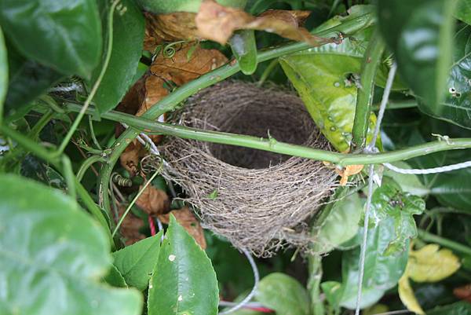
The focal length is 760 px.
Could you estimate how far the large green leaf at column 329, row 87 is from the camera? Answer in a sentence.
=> The estimated depth of the large green leaf at column 329, row 87 from the camera is 41.9 cm.
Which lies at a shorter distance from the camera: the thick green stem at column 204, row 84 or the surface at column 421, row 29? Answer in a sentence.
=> Of the thick green stem at column 204, row 84 and the surface at column 421, row 29, the camera is closer to the surface at column 421, row 29.
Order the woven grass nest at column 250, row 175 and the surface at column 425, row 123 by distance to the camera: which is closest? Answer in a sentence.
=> Between the surface at column 425, row 123 and the woven grass nest at column 250, row 175, the nearer to the camera turns out to be the woven grass nest at column 250, row 175.
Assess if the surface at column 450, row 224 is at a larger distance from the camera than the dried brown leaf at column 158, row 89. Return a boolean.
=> True
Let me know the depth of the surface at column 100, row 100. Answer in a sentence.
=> The surface at column 100, row 100 is at a depth of 34.3 cm.
